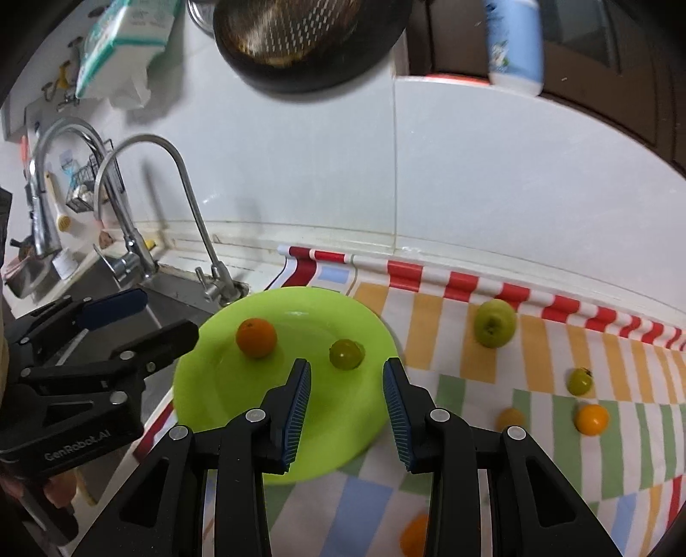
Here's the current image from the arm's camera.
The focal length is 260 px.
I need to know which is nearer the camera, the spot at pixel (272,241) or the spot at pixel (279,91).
spot at pixel (279,91)
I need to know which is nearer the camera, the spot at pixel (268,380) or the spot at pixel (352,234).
spot at pixel (268,380)
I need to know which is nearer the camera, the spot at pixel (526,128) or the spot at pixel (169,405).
spot at pixel (526,128)
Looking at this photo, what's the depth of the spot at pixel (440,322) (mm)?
279
